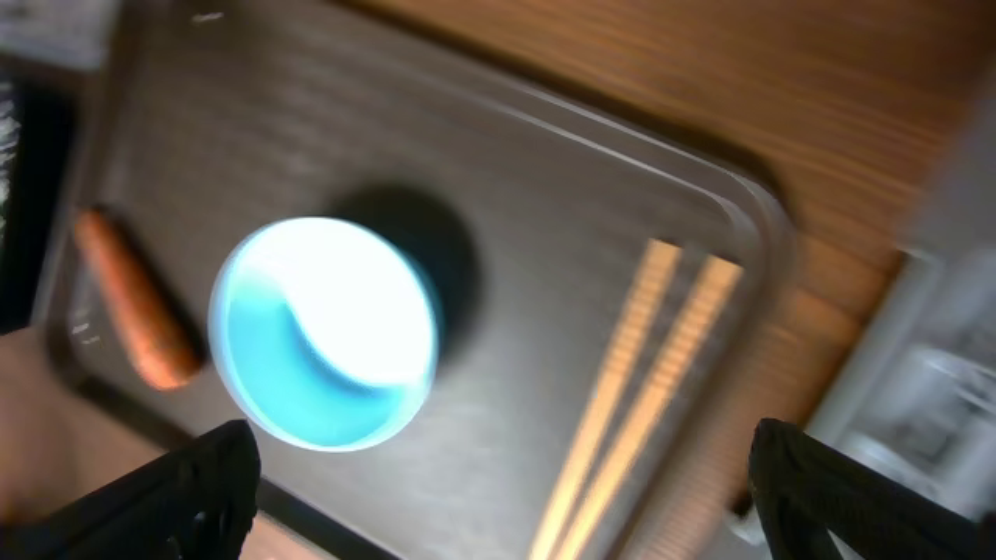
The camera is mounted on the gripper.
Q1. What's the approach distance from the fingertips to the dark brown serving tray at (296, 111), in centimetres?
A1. roughly 24cm

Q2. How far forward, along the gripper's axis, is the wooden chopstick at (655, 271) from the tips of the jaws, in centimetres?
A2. roughly 17cm

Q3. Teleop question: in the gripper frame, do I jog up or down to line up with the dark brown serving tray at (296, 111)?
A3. up

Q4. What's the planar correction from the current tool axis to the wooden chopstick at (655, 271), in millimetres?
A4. 82mm to the right, 33mm down

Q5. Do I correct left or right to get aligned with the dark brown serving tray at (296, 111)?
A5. left

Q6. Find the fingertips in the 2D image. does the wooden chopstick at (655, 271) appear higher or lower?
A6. higher

